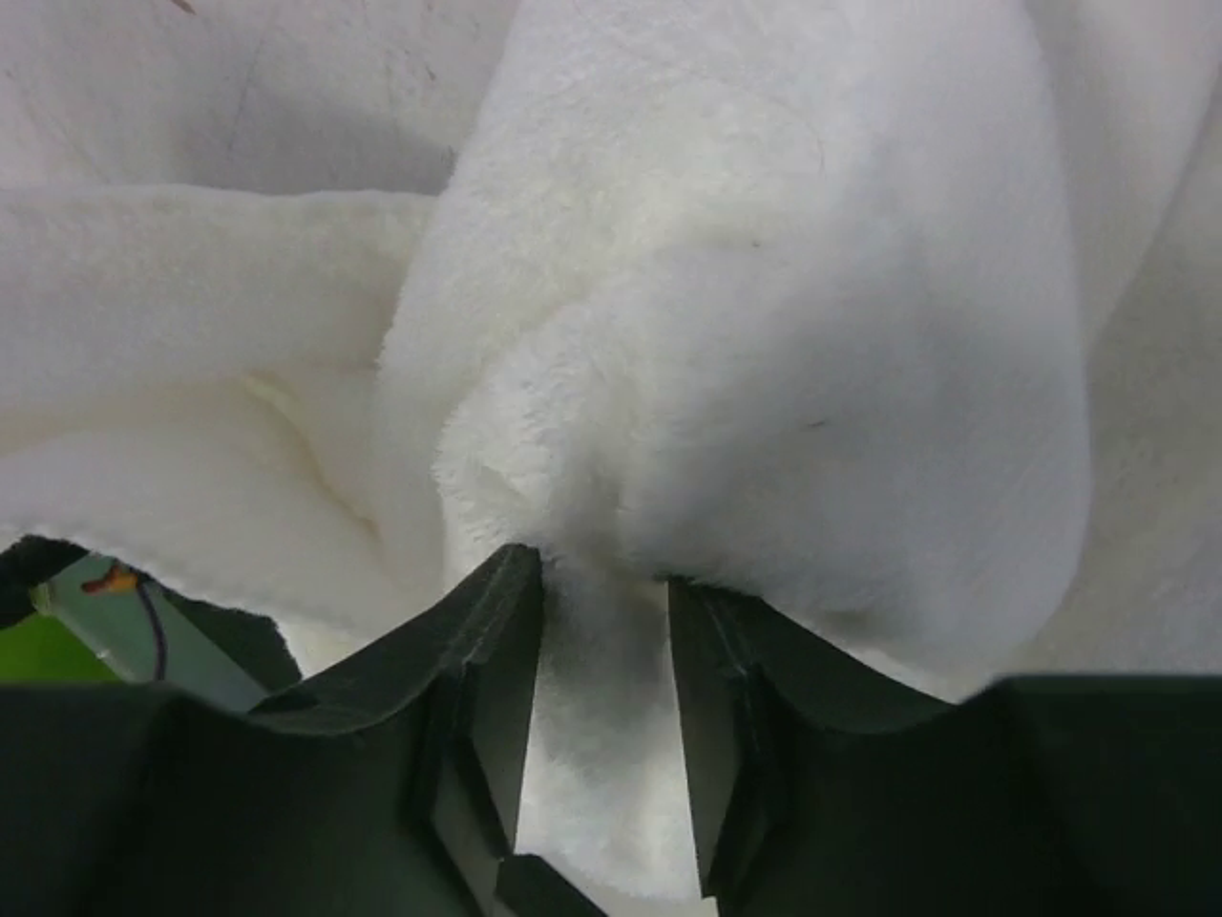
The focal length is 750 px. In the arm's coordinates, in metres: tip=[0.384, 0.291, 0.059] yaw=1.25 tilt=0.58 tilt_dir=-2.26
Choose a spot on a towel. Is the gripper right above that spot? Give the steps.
Towel: pixel (799, 304)
Where the gripper would land: (592, 550)
Offset right in the image ≈ 0.029 m
Offset up in the image ≈ 0.058 m
Image right, in the arm's axes = (cos(yaw), sin(yaw)) = (cos(1.25), sin(1.25)) = (0.315, 0.949)
Image up, in the arm's axes = (-sin(yaw), cos(yaw)) = (-0.949, 0.315)
Move = offset right × image right + offset up × image up = 0.029 × (0.315, 0.949) + 0.058 × (-0.949, 0.315) = (-0.046, 0.046) m
Goal = tip + move = (0.384, 0.291) + (-0.046, 0.046) = (0.338, 0.337) m
Length of the move = √((-0.046)² + 0.046²) = 0.065 m
Lined up (within 0.02 m)? 0.065 ≥ 0.02, so no
